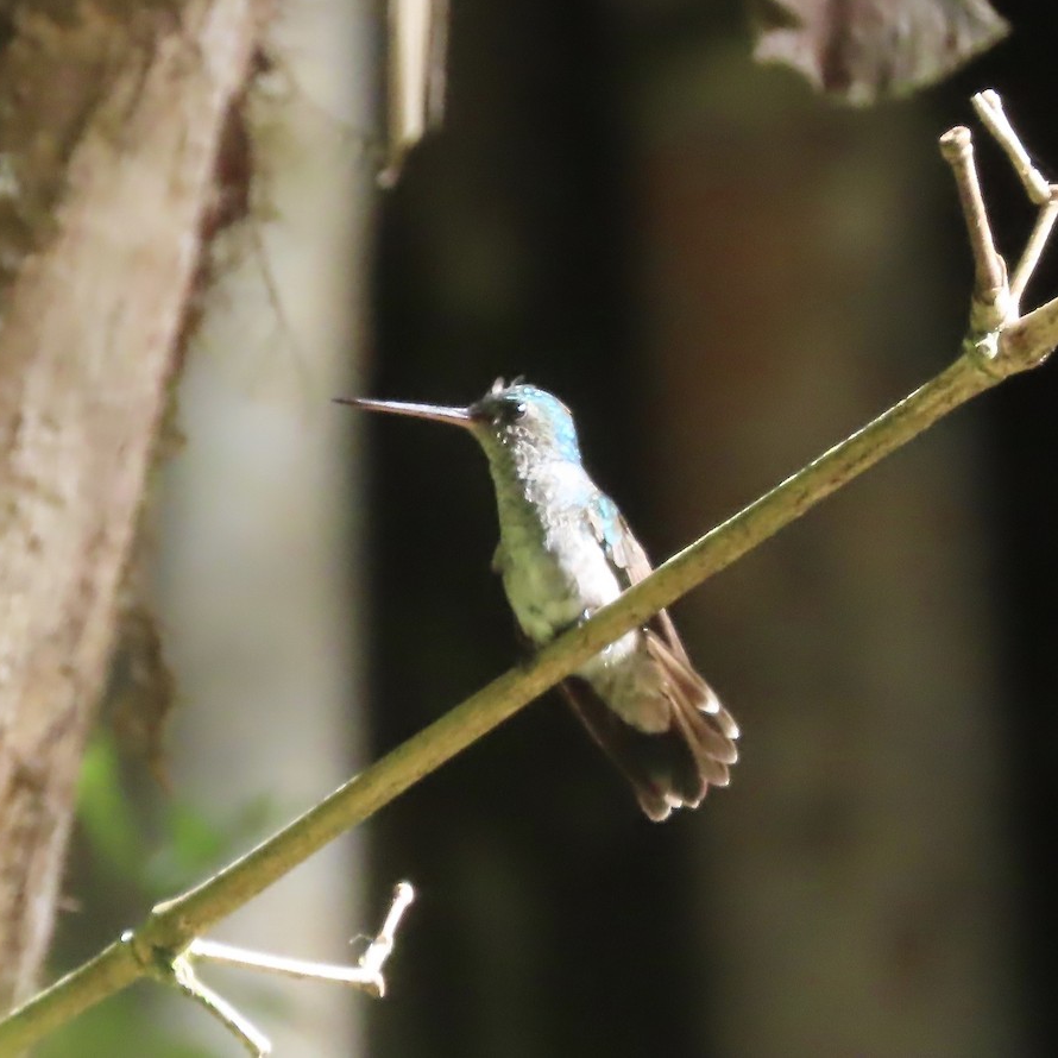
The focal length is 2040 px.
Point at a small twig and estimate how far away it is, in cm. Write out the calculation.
Position in the image: (319, 968)
Endpoints: (188, 957), (390, 949)
Size in the image = √((390 − 188)² + (957 − 949)²) = 202 px
Actual size ≈ 2.8 cm
Distance = focal length × actual size / size in the image = 2040 × 2.8 / 202 = 28.3 cm
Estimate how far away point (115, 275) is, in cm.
33.4
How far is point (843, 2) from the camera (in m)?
0.337
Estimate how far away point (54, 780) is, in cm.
33.3
